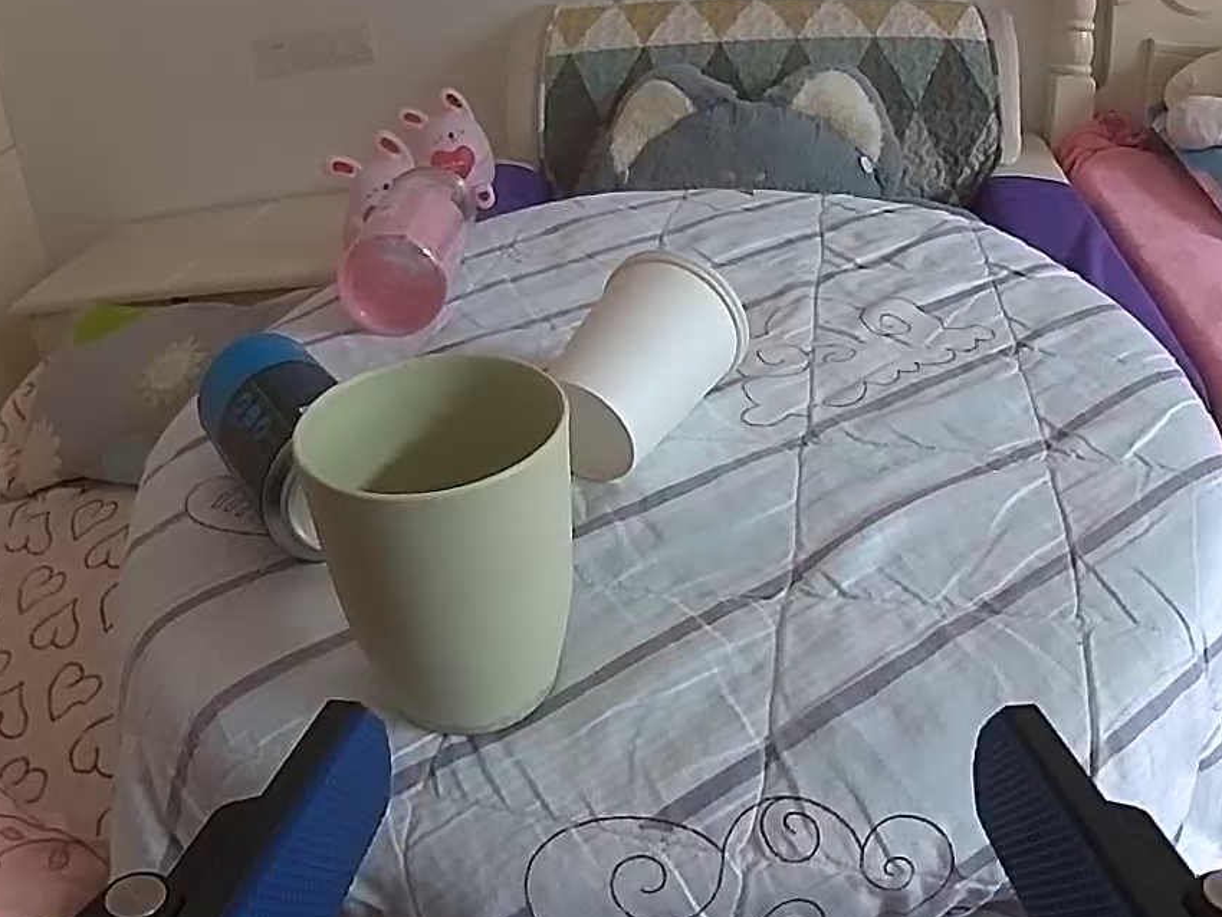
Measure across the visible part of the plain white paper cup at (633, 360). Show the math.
True size: about 6.1 cm
Edges: (588, 315), (688, 415)
Size in the image = sqrt((688 - 588)^2 + (415 - 315)^2) = 141 px
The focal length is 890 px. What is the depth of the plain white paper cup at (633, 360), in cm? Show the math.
Distance from the camera = focal length * true size / size in the image = 890 * 6.1 / 141 = 38.5 cm
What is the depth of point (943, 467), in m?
0.365
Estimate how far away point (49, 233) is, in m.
1.760
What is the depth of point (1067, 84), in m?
1.194
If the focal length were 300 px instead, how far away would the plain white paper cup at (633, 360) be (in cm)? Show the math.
Distance from the camera = focal length * true size / size in the image = 300 * 6.1 / 141 = 13.0 cm
